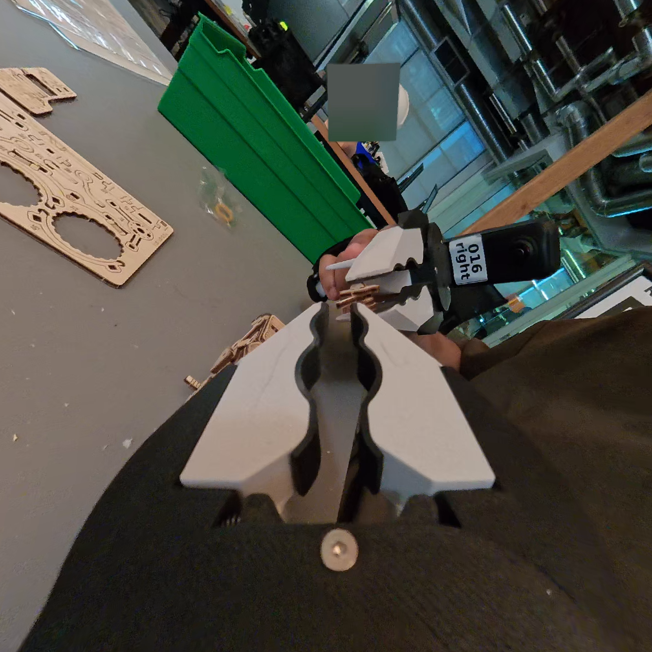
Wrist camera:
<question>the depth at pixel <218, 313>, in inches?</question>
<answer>9.4 in</answer>
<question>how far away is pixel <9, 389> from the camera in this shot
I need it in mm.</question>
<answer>122 mm</answer>
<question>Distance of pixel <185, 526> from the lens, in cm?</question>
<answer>5.7 cm</answer>
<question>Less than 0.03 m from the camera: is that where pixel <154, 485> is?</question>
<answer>no</answer>
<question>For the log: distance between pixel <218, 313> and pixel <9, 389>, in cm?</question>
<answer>12.7 cm</answer>
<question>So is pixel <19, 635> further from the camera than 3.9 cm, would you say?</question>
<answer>yes</answer>
